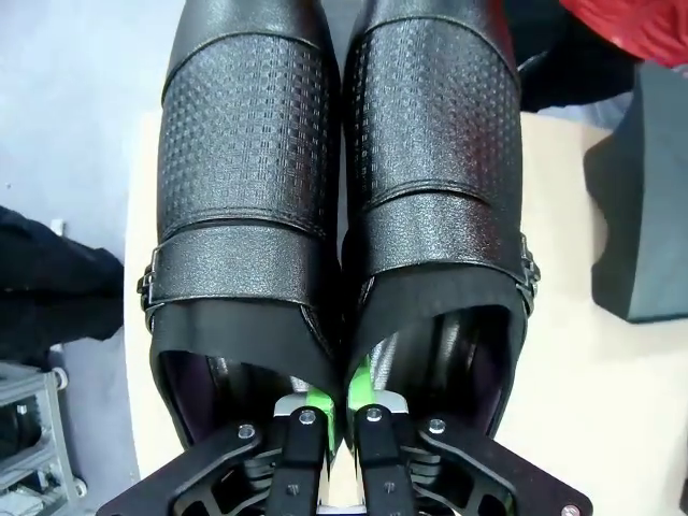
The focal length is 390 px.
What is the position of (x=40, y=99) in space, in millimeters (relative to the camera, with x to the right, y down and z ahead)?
(-1405, -763, 1296)

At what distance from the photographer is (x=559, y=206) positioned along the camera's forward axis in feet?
1.196

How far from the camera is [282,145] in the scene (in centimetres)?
11.9

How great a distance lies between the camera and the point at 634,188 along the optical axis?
0.285m

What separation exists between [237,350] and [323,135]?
0.251 ft

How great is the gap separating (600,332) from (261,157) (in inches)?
15.94

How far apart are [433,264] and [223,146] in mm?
74

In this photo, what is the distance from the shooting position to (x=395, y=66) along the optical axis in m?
0.121

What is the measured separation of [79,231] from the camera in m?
1.272

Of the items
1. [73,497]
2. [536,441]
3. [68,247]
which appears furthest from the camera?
[73,497]

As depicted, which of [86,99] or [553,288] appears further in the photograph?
[86,99]

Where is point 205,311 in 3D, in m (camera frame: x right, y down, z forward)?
(-0.039, 0.013, 0.104)

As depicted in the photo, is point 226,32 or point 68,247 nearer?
point 226,32

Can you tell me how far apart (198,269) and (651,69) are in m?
0.402

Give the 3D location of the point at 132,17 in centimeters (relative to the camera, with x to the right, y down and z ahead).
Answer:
(-93.4, -109.2, 130.3)

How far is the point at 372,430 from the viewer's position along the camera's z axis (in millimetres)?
100

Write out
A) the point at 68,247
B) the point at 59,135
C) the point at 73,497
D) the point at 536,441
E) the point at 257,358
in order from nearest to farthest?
the point at 257,358 → the point at 536,441 → the point at 68,247 → the point at 73,497 → the point at 59,135

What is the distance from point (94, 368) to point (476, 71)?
1578 millimetres

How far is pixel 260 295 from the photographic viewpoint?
107mm

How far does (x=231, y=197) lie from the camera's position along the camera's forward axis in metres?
0.113

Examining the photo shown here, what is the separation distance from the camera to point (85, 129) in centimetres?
128.8

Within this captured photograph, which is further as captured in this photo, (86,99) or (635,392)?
(86,99)

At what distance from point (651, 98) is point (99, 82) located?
70.38 inches
